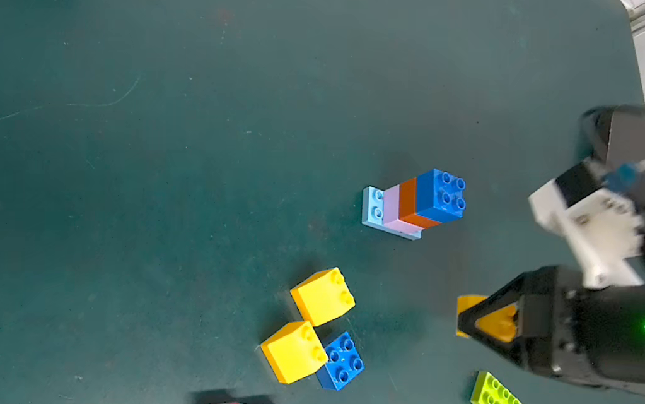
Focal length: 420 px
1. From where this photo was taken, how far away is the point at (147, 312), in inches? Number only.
10.3
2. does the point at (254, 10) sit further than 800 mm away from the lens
nope
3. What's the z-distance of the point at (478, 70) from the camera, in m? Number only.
0.539
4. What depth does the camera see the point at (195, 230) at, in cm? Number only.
29.5
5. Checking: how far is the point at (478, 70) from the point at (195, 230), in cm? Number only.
38.7
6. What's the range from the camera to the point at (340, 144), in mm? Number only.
394
